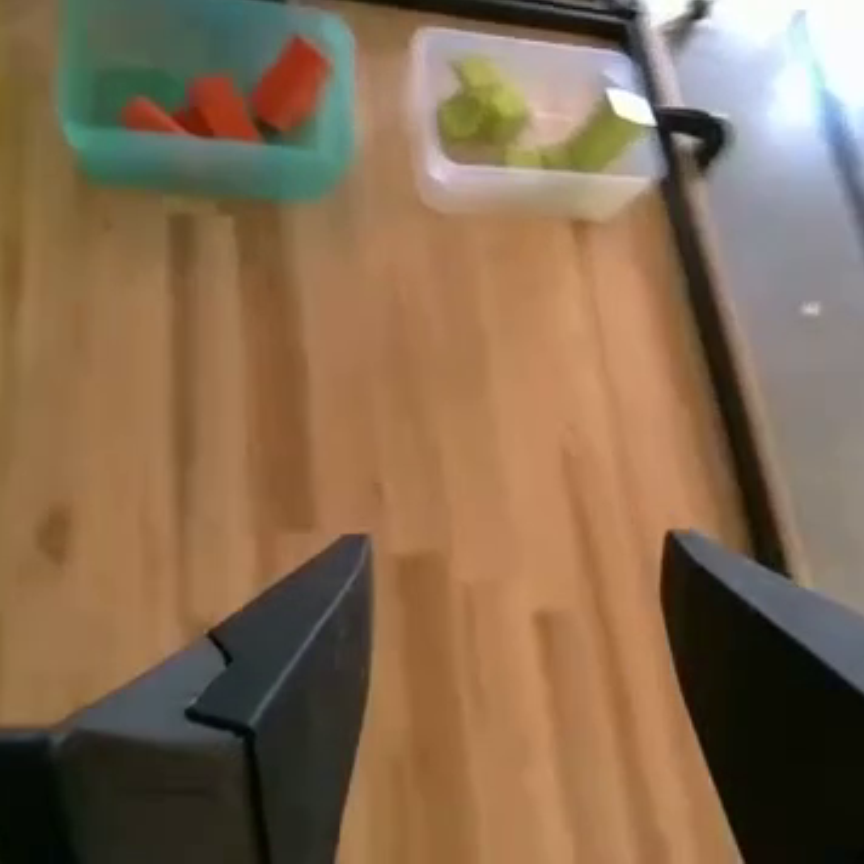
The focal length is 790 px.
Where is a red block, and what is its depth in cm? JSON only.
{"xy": [287, 91], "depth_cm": 56.1}
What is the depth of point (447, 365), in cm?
57.2
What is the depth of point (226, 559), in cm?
47.8
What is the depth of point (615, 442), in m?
0.591
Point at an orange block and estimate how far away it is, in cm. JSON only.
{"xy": [219, 103], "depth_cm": 55.0}
